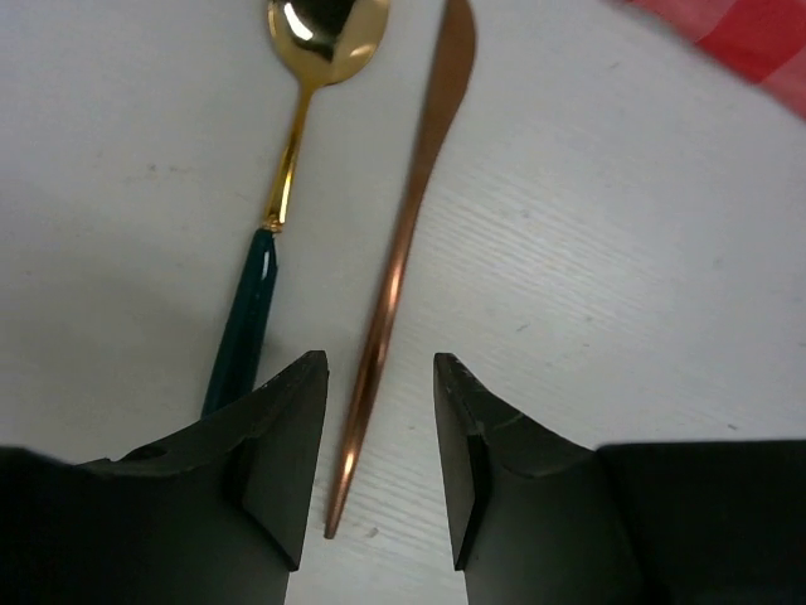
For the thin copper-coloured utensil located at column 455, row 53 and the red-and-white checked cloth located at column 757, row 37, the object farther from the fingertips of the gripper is the red-and-white checked cloth.
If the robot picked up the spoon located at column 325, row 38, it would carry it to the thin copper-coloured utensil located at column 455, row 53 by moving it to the right in the frame.
